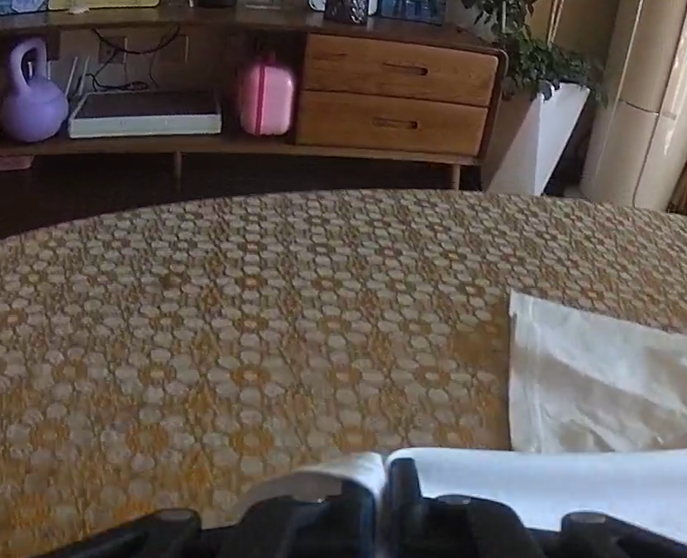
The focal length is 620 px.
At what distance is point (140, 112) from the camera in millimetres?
1516

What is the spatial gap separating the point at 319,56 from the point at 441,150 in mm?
410

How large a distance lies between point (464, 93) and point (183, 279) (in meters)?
1.301

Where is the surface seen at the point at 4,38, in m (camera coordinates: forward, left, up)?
(1.315, 0.867, 0.622)

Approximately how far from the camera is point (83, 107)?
5.053 feet

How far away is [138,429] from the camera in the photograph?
266 mm

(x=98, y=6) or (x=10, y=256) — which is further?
(x=98, y=6)

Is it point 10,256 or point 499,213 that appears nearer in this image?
point 10,256

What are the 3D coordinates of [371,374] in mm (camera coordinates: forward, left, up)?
(319, -14, -49)

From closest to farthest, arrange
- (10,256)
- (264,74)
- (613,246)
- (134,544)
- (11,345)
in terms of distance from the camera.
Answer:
(134,544)
(11,345)
(10,256)
(613,246)
(264,74)

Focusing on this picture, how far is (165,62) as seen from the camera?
1690 mm

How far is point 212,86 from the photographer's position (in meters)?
1.735

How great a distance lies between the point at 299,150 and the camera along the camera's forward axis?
1529mm

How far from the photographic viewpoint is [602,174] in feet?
5.660

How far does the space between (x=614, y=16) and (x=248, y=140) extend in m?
1.135

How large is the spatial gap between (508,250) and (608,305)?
0.292 ft

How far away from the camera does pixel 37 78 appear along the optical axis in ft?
4.565

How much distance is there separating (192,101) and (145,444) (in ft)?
4.958

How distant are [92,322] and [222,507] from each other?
149 millimetres

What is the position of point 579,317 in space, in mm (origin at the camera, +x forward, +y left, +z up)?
(378, -152, -23)

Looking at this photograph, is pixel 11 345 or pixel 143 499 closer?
pixel 143 499

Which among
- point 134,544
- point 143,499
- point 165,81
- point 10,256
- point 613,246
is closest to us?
point 134,544

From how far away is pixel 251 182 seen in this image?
1667 millimetres
